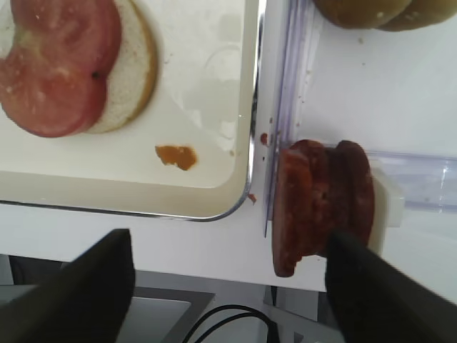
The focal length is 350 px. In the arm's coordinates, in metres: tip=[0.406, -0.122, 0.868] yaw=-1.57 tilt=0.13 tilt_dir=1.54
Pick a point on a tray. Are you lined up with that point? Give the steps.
Tray: at (113, 171)
Going straight down, the gripper lands at: (247, 168)
Offset right in the picture ≈ -0.088 m
Offset up in the picture ≈ -0.016 m
Picture right, in the arm's axes = (cos(yaw), sin(yaw)) = (cos(-1.57), sin(-1.57)) = (0.001, -1.000)
Picture up, in the arm's axes = (-sin(yaw), cos(yaw)) = (1.000, 0.001)
Move = offset right * picture right + offset up * picture up = -0.088 * (0.001, -1.000) + (-0.016) * (1.000, 0.001) = (-0.016, 0.088) m
Goal = tip + move = (0.406, -0.122) + (-0.016, 0.088) = (0.390, -0.034) m
Length of the move = sqrt((-0.016)^2 + 0.088^2) = 0.089 m
Lined up (within 0.02 m)? 0.089 >= 0.02, so no
